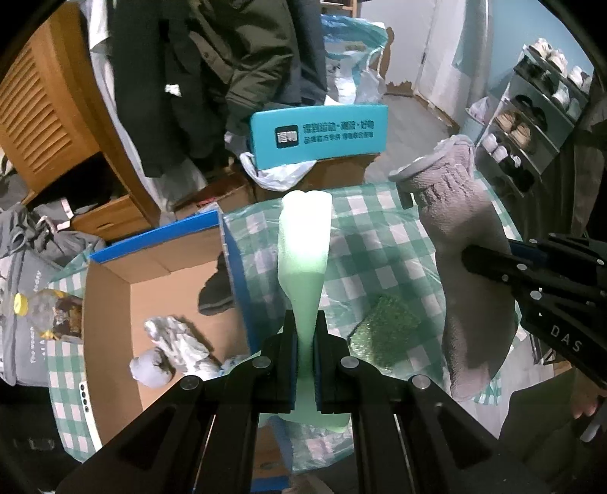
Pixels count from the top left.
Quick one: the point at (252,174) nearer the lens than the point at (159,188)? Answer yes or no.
yes
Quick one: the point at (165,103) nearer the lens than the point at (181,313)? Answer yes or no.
no
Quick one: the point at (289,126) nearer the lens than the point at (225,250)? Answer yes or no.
no
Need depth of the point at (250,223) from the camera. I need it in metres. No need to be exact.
0.37 m
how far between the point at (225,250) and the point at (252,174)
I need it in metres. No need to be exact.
0.33 m
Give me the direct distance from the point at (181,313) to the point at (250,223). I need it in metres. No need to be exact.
0.18 m
